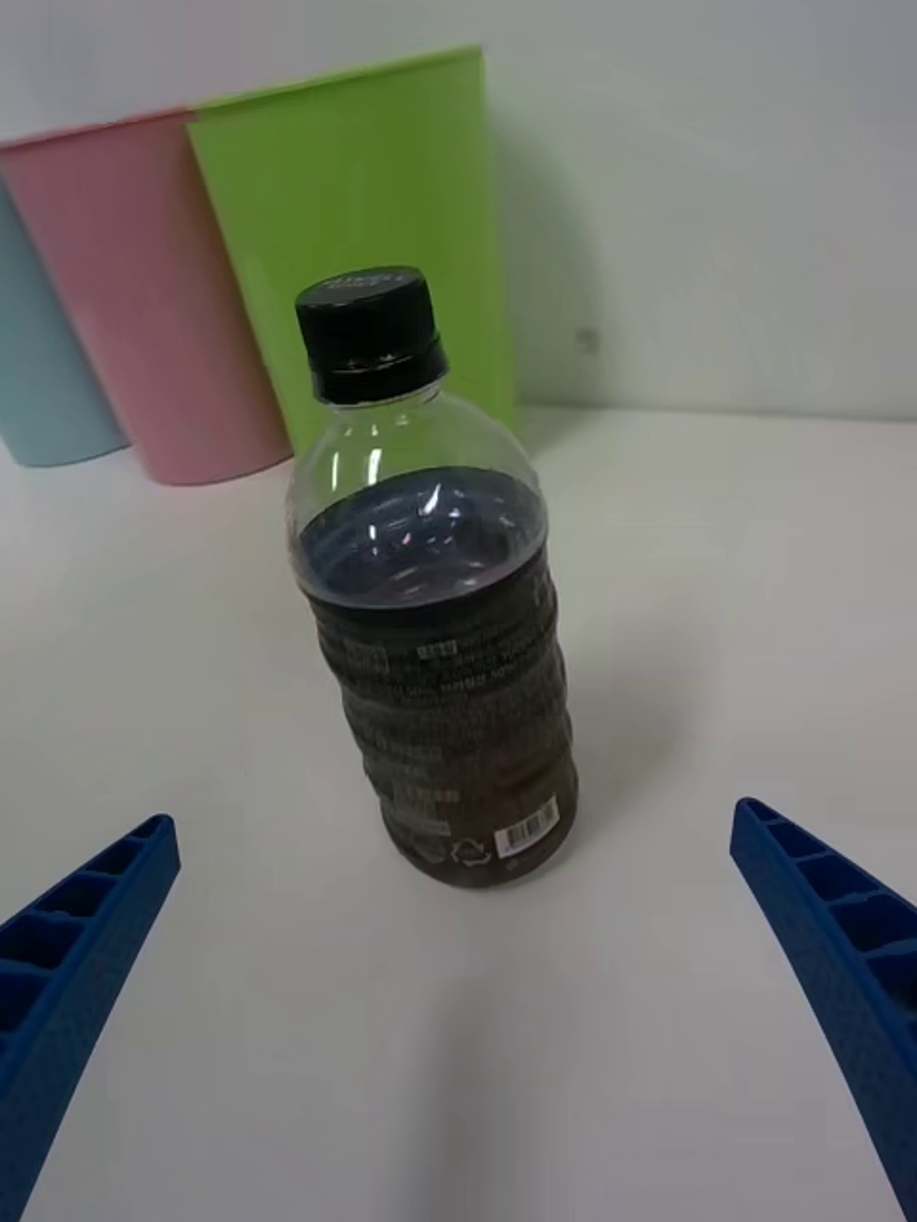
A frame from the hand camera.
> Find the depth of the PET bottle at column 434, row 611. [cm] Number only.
17.8
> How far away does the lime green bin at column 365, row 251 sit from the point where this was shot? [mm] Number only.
368
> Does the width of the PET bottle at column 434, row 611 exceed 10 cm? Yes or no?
No.
